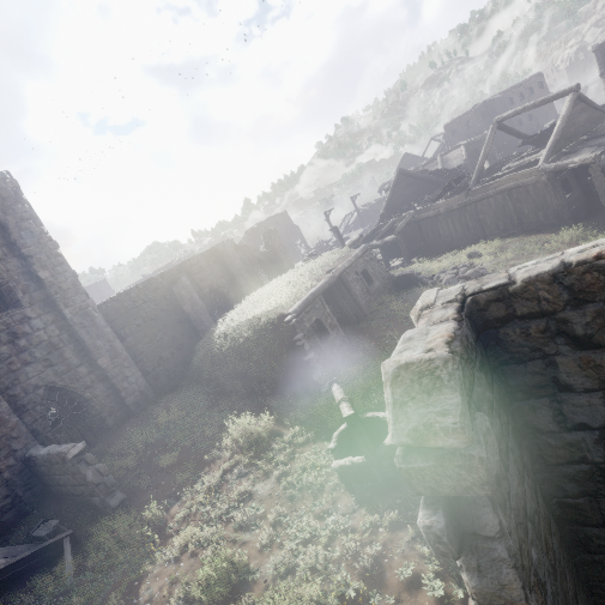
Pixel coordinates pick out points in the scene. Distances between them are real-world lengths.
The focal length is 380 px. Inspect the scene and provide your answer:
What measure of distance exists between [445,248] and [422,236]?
6.61 ft

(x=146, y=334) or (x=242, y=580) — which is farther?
(x=146, y=334)

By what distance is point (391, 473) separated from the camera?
866 centimetres

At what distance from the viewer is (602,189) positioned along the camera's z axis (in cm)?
1917

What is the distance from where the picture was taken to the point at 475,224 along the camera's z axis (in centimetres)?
2553

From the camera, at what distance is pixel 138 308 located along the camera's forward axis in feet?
58.9

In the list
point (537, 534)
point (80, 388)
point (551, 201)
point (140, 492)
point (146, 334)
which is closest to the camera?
point (537, 534)

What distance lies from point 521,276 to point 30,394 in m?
15.7

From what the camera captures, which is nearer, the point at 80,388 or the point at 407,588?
the point at 407,588

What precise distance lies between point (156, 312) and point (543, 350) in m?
17.8

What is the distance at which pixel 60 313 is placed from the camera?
15.0m

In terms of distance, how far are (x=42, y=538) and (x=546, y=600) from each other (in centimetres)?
1311

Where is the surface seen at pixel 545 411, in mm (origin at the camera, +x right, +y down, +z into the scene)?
(2342, 1061, 3690)

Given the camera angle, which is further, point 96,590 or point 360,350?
point 360,350

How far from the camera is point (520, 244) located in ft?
69.9

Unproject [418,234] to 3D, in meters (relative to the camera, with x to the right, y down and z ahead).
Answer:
(8.78, -5.08, 29.62)

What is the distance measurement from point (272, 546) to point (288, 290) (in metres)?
9.35

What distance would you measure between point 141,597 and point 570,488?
8.31 m

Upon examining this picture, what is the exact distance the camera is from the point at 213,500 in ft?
32.4

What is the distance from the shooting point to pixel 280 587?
6.95 m

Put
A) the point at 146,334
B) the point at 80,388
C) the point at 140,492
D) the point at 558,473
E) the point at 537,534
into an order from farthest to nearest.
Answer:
the point at 146,334
the point at 80,388
the point at 140,492
the point at 558,473
the point at 537,534

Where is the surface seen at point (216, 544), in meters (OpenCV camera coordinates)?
(-2.00, 5.63, 8.53)

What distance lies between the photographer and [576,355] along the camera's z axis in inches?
133
